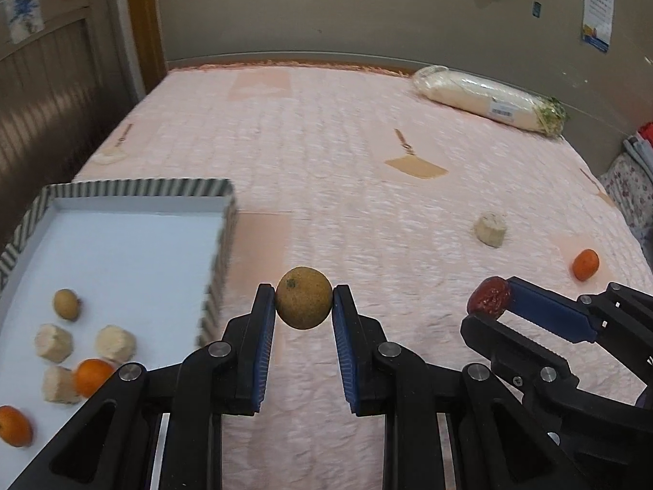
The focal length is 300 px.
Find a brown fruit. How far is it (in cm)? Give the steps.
Position in the image: (304, 291)
Endpoints: (303, 266), (303, 329)
Span in the image = 329 − 266 = 63 px
Physical span ≈ 2.5 cm
Depth = focal length × physical span / span in the image = 300 × 2.5 / 63 = 11.9 cm
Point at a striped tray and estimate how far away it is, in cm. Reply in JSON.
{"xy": [199, 208], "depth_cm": 25.0}
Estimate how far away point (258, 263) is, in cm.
22.5
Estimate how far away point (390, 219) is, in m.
0.262
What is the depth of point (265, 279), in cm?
21.6
